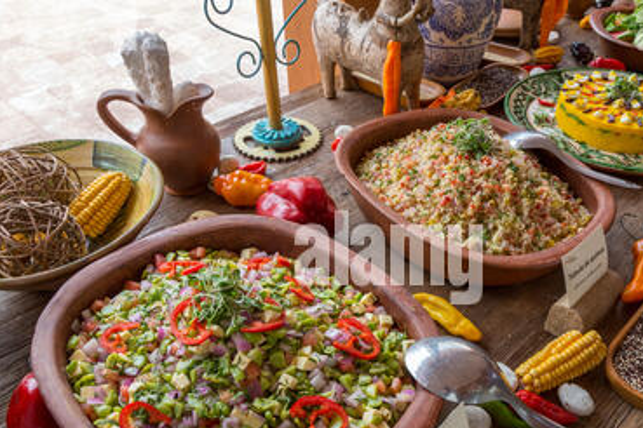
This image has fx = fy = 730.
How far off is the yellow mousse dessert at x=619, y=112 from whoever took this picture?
The camera is 103.4 cm from the yellow mousse dessert at x=619, y=112.
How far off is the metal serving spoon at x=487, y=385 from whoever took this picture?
The camera is 65.8 cm from the metal serving spoon at x=487, y=385.
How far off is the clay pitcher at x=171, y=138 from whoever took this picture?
The camera is 87.8 cm from the clay pitcher at x=171, y=138.
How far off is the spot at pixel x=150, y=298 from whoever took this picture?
The camera is 70.0 cm from the spot at pixel x=150, y=298.
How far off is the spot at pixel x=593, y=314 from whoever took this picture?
The camera is 77.9 cm from the spot at pixel x=593, y=314.
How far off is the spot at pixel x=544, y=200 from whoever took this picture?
The camera is 84.9 cm from the spot at pixel x=544, y=200.
